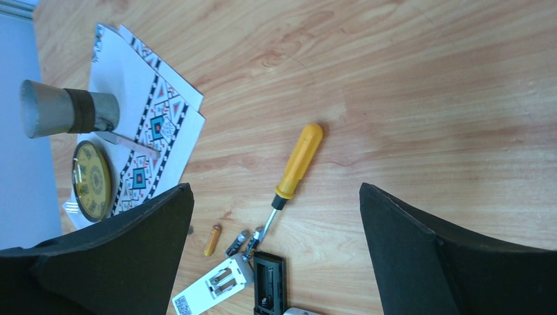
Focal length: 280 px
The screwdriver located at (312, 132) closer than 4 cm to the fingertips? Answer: no
